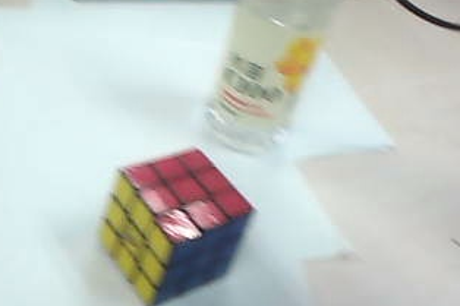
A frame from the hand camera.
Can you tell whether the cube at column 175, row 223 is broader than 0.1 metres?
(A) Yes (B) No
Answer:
B
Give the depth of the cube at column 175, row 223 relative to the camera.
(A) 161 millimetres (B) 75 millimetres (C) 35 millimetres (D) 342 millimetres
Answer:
D
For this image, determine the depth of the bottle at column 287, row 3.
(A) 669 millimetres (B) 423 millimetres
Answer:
B
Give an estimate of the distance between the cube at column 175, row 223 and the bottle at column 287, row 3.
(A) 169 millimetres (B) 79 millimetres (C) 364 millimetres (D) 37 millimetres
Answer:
A
